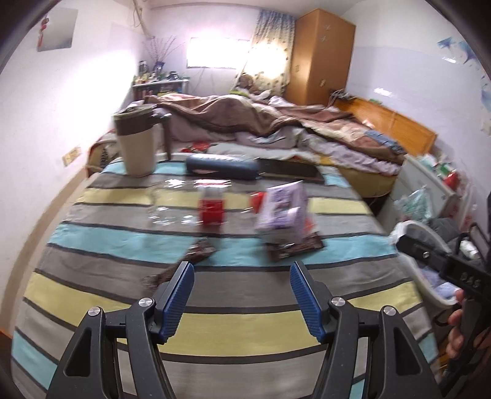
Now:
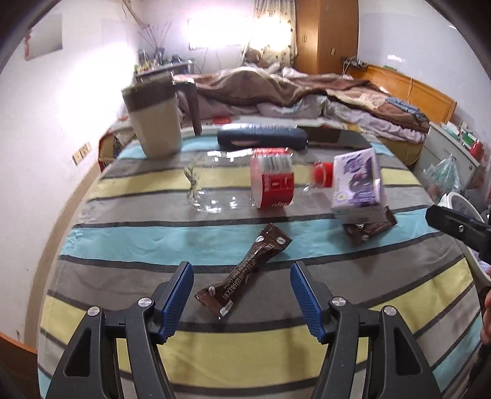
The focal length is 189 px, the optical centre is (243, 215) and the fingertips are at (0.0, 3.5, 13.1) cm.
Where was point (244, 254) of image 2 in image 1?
[179, 257]
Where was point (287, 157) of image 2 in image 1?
[220, 188]
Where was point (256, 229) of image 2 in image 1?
[195, 241]
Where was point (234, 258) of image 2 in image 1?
[174, 259]
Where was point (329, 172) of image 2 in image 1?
[260, 200]
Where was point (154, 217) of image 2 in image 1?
[124, 223]
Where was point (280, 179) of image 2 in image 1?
[215, 203]
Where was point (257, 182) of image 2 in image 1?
[200, 205]
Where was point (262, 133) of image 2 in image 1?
[219, 165]
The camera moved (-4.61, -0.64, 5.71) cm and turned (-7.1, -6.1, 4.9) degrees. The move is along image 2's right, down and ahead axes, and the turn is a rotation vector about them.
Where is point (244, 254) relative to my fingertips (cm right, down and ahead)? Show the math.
Same point in image 1: (179, 257)
Lens distortion: small
Without the rotation = (179, 257) rotated by (7.1, 6.1, -4.9) degrees = (204, 236)
Disparity in x = 204 - 244 = -40 px
Pixels from centre = 204 - 243 = -39 px
Depth = (focal length * move right - pixels from centre * move ahead) / disparity = (189 * (-4.61) - (-39) * 5.71) / (-40) = (-871.29 - (-222.69)) / (-40) = -648.6 / (-40) = 16.2 cm
Right of the camera = (x - centre x) * depth / focal length = (244 - 243) * 16.2 / 189 = 0.1 cm
Down from the camera = (y - centre y) * depth / focal length = (254 - 215) * 16.2 / 189 = 3.3 cm
Offset = (right, down, depth) - fingertips = (0.1, 3.3, 16.2) - (0.0, 3.5, 13.1) = (0.1, -0.2, 3.1) cm
Between the fingers? no
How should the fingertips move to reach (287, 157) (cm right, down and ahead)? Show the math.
Same point in image 1: (220, 188)
Lens distortion: small
Without the rotation = (220, 188) rotated by (7.1, 6.1, -4.9) degrees = (237, 165)
Disparity in x = 237 - 287 = -50 px
Pixels from centre = 237 - 243 = -6 px
Depth = (focal length * move right - pixels from centre * move ahead) / disparity = (189 * (-4.61) - (-6) * 5.71) / (-50) = (-871.29 - (-34.26)) / (-50) = -837.03 / (-50) = 16.7 cm
Right of the camera ≈ 4.1 cm
Down from the camera ≈ -5.3 cm
Offset = (right, down, depth) - fingertips = (4.1, -5.3, 16.7) - (0.0, 3.5, 13.1) = (4.1, -8.8, 3.6) cm
Between the fingers? no
